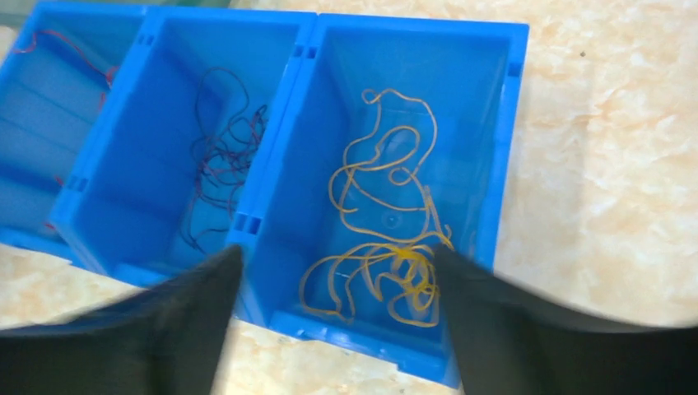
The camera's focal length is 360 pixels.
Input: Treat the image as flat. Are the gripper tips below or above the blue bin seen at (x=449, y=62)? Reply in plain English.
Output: The gripper tips appear below the blue bin seen at (x=449, y=62) in the image.
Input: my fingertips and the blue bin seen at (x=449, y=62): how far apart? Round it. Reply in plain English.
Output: The gap between the jaw tips and the blue bin seen at (x=449, y=62) is about 19 cm.
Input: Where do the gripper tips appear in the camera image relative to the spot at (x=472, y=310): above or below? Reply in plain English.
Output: In the camera image, the gripper tips are above the spot at (x=472, y=310).
